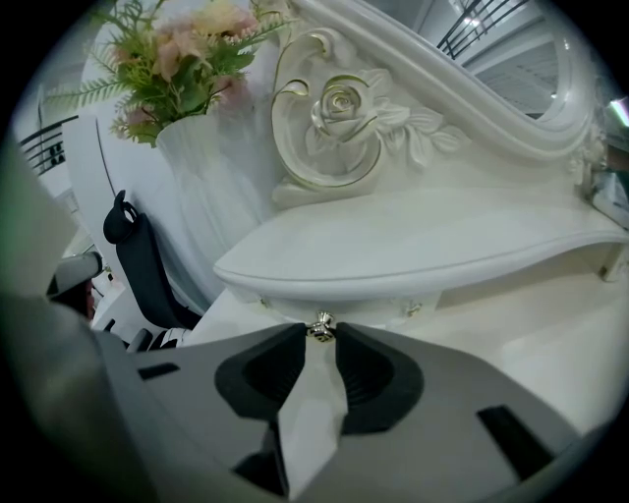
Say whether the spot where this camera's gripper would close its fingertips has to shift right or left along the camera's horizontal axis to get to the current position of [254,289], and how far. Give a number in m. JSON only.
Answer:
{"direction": "left", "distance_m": 0.034}

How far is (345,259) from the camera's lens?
0.08 meters

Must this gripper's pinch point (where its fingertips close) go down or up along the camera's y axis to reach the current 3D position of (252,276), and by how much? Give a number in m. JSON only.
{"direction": "up", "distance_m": 0.036}

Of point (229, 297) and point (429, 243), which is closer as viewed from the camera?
point (429, 243)

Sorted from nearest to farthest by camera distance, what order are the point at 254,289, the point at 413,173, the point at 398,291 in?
the point at 398,291
the point at 254,289
the point at 413,173

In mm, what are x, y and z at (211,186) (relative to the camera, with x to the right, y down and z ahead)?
(-112, -68, 130)

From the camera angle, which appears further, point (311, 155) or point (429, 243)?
point (311, 155)

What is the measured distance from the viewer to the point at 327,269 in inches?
2.99

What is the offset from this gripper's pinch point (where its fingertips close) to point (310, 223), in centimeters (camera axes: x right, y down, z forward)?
(0.0, -7.8, 3.0)

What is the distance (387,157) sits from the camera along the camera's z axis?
134 mm

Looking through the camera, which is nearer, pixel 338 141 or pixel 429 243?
pixel 429 243

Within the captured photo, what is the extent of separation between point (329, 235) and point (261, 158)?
17.6 cm

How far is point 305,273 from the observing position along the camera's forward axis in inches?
3.07

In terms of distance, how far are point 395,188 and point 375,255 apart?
12.1cm

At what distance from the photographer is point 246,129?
0.568 ft

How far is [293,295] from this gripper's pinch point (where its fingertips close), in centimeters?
4.1

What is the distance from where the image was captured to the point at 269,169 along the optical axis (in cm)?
19.9

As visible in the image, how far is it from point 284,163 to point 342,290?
0.535ft

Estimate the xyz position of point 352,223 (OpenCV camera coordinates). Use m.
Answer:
(0.027, -0.021, 0.115)

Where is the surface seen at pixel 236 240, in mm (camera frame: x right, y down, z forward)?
(-93, -11, 156)

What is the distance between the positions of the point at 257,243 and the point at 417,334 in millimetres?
168

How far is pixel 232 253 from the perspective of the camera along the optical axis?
124 millimetres

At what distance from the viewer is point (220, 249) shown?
152mm

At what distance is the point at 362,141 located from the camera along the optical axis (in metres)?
0.12

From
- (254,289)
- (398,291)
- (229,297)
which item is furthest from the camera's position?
(229,297)

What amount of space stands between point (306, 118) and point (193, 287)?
82.0 cm

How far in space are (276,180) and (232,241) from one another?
0.372 feet
